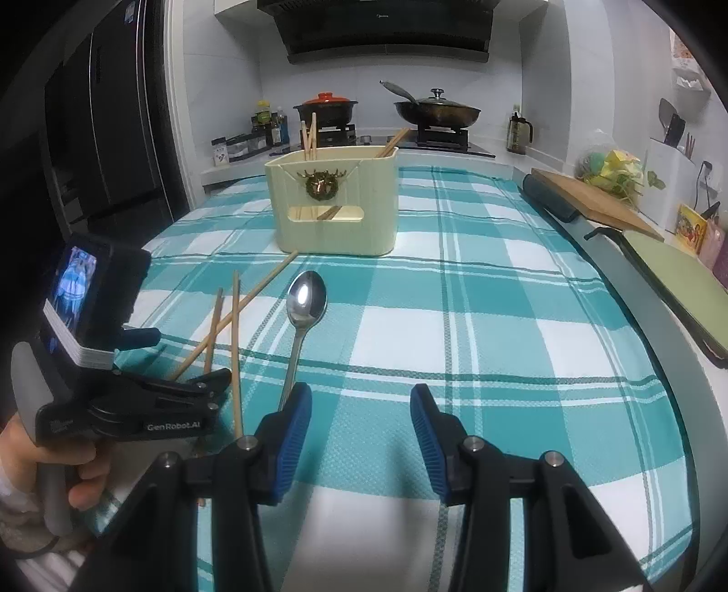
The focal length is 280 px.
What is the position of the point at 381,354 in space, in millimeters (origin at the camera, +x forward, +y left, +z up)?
(227, -18, -33)

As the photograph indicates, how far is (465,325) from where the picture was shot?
24.5 centimetres

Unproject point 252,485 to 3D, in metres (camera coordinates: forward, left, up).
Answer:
(0.065, 0.030, -0.048)

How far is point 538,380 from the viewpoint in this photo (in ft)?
0.627

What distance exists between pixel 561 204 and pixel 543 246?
12.8cm

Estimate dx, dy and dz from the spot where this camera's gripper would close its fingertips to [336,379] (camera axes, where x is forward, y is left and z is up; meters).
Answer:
(0.080, 0.018, -0.013)

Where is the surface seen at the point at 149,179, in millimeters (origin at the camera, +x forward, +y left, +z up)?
(758, 811, 523)

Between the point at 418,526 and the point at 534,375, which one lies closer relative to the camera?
the point at 418,526

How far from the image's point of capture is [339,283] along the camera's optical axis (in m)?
0.306

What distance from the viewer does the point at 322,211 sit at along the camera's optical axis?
324 mm

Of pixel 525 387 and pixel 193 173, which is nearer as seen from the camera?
pixel 525 387

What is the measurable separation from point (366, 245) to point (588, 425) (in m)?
0.307

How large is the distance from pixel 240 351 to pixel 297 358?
5.6 centimetres

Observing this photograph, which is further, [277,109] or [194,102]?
[277,109]

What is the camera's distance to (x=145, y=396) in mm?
126

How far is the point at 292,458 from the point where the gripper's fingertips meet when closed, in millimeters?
51

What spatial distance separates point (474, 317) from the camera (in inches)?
9.99

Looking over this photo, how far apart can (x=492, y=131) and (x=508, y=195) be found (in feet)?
2.468

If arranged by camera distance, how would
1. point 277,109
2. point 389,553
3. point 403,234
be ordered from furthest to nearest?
1. point 277,109
2. point 403,234
3. point 389,553

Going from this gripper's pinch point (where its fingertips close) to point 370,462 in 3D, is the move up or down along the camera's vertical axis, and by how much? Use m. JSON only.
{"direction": "down", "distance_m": 0.056}

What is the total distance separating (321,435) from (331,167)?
26.5 centimetres

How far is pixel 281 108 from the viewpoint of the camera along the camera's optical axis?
107.4 cm

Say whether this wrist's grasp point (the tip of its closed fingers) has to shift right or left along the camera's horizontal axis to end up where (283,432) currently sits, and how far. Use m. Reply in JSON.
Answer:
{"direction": "left", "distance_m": 0.027}

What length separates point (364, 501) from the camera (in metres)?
0.138

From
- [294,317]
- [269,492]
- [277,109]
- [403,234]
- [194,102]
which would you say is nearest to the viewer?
[269,492]

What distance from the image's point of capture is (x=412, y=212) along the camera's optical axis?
0.458 meters

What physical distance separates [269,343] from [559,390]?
255 millimetres
